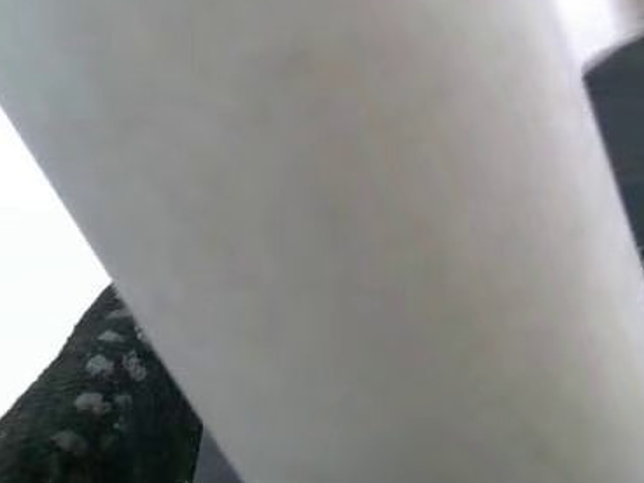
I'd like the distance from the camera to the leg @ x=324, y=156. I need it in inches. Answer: Depth: 2.0 in.
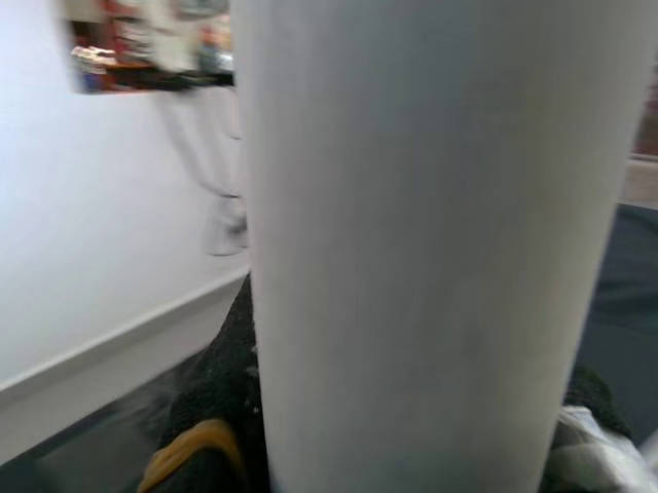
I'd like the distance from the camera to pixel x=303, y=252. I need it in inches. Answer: Depth: 2.1 in.
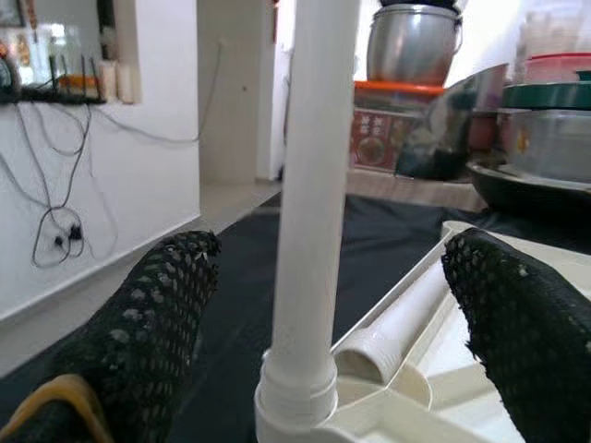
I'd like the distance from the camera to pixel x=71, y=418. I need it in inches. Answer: Depth: 2.1 in.
